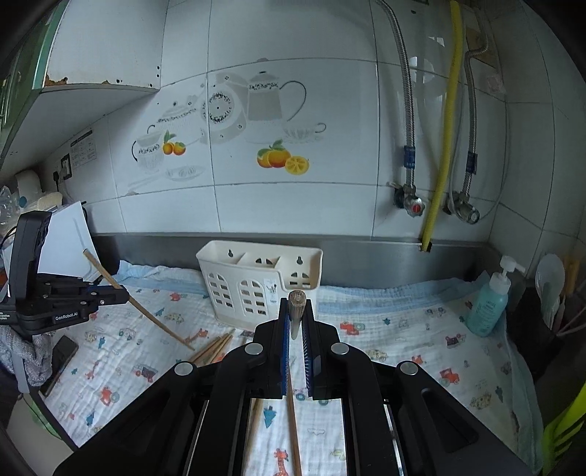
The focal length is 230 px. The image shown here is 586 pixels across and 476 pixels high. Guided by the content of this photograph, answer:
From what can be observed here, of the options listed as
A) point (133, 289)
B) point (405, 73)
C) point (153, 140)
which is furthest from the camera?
point (133, 289)

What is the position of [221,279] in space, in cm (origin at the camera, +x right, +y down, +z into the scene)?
(-11.1, 4.8, 34.1)

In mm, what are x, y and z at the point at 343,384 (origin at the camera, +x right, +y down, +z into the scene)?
(17, 43, 62)

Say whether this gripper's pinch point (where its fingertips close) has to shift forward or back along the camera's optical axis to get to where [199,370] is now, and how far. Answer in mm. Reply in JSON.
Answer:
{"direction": "back", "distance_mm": 65}

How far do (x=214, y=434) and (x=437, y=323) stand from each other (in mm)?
451

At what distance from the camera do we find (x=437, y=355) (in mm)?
292

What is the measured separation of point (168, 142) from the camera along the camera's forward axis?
15.91 inches

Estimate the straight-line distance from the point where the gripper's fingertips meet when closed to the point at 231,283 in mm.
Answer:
228

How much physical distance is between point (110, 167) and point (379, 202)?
68.8 cm

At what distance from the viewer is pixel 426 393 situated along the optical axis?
47 millimetres

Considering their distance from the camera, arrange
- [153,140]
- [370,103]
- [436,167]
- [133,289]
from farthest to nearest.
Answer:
[133,289] → [153,140] → [436,167] → [370,103]

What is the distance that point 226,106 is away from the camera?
36.2 centimetres

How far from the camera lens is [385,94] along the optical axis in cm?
31.6

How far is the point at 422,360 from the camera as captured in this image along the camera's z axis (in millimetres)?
292

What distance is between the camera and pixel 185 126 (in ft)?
1.266

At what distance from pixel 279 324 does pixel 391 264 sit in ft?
1.360

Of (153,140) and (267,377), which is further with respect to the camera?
(153,140)

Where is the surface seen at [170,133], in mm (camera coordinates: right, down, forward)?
(-266, -253, 394)

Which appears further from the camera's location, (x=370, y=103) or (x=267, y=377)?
(x=370, y=103)

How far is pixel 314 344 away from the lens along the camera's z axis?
7.8 centimetres

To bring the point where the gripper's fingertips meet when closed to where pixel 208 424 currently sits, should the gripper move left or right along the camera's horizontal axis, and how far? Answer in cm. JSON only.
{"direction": "left", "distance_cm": 2.1}

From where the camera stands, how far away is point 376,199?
1.363 feet

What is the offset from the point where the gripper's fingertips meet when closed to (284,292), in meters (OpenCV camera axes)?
(-0.012, 0.025, 0.191)

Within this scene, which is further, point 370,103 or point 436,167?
point 436,167

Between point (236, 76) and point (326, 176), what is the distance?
273 millimetres

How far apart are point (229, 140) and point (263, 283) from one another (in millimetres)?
287

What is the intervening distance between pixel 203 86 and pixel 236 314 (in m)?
0.451
